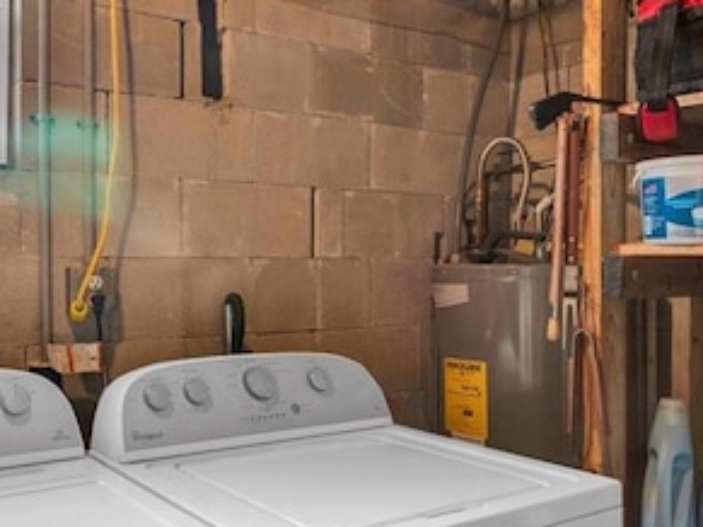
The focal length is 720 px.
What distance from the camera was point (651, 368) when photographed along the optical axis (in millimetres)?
2096

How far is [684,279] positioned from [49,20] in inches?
56.3

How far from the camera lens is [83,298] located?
1486 mm

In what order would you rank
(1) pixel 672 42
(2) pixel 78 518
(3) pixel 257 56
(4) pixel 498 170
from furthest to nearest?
(4) pixel 498 170 > (3) pixel 257 56 > (1) pixel 672 42 > (2) pixel 78 518

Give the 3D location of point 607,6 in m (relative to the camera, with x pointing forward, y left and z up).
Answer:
(1.57, -0.48, 0.51)

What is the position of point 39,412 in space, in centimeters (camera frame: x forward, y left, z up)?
(122, 56, -27)

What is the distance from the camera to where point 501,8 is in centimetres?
238

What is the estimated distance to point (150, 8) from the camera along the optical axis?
1632 millimetres

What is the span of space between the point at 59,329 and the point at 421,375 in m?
1.08

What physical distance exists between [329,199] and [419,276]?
0.38m

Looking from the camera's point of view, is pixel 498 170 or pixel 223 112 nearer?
pixel 223 112

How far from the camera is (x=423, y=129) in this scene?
220cm

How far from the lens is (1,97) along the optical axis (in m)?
1.44

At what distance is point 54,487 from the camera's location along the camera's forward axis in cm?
107

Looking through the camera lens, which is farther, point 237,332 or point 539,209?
point 539,209

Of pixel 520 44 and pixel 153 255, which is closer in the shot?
pixel 153 255

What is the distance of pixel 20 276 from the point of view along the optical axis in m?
1.42

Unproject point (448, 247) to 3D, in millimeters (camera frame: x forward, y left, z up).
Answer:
(2240, -262, 46)

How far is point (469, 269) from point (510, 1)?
911mm

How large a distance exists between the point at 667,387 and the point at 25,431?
5.31 feet

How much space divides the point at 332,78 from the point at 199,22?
0.41 meters

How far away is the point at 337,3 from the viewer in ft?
6.54

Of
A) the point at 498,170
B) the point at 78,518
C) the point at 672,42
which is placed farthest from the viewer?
the point at 498,170
